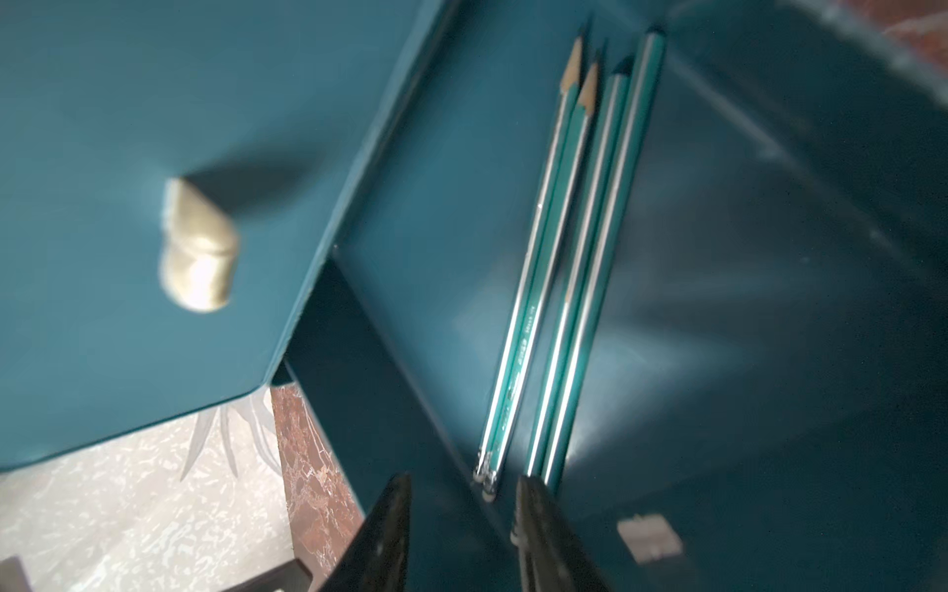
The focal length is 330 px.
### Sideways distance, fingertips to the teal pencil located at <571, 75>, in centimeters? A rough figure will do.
4 centimeters right

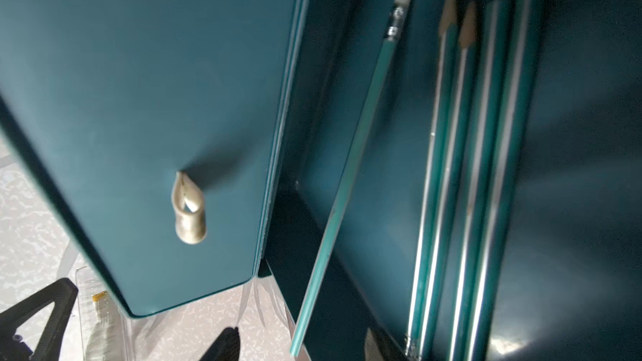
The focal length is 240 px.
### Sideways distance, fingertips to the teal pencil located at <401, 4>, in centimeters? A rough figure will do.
4 centimeters right

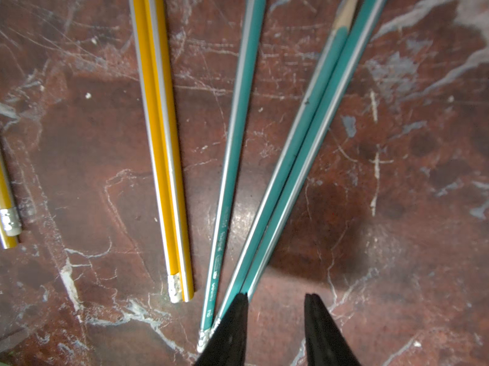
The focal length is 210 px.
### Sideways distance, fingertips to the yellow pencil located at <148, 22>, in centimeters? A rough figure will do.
6 centimeters left

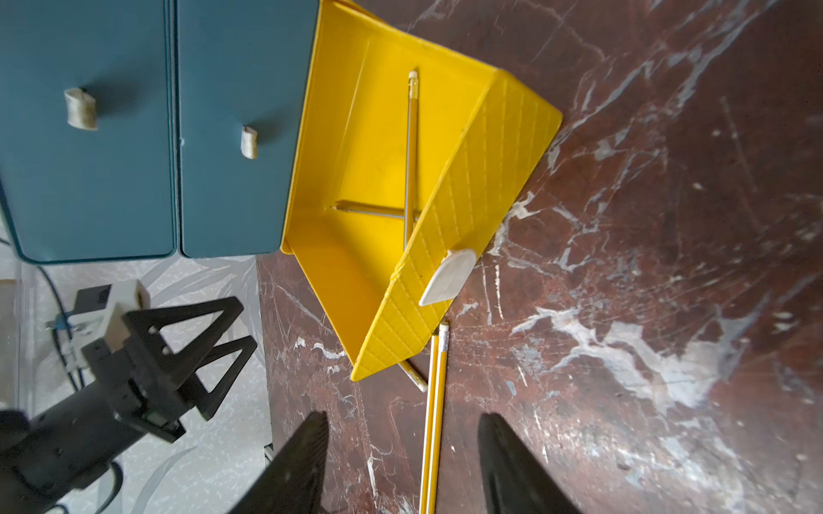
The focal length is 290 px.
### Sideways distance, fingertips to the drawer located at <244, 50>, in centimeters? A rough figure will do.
10 centimeters left

